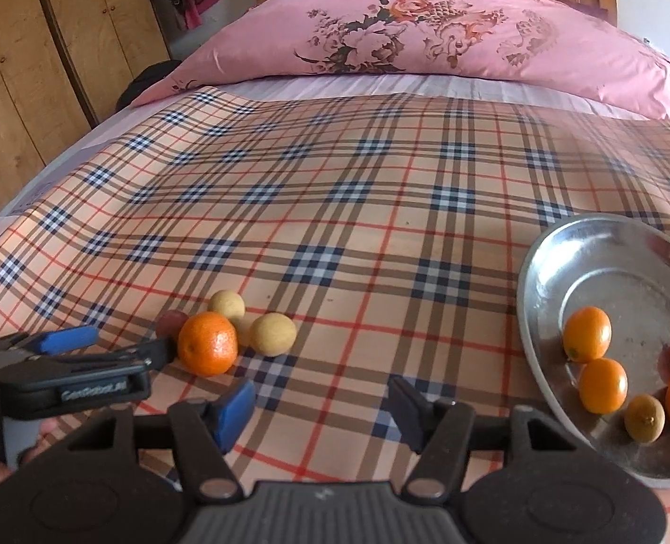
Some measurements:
Query: How far off is the spot at pixel (255, 220) from whoever took this picture? Round it.
Result: 34 centimetres.
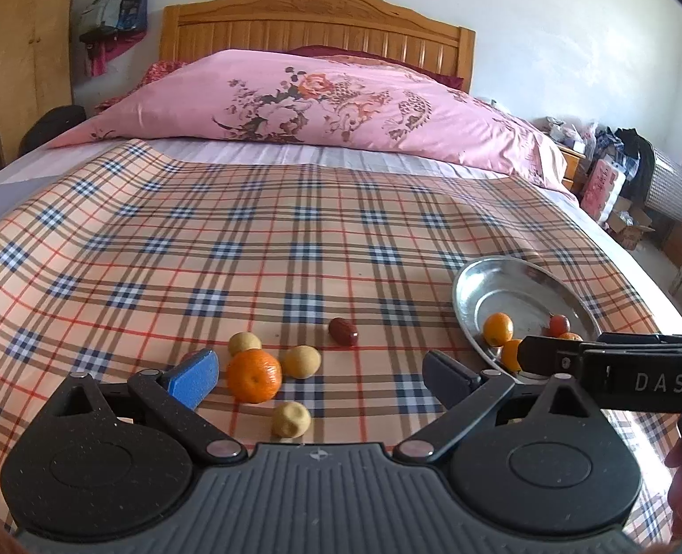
Query: How far off is the spot at pixel (536, 75) from whoever took this picture? Round it.
Result: 170 centimetres.
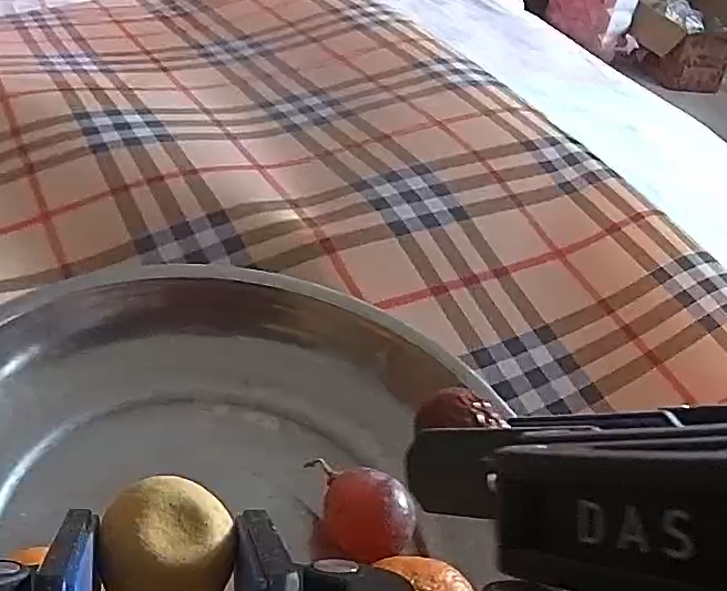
Query: How far off is the spot at pixel (456, 118) from whoever took this picture? Round it.
Result: 42 centimetres.
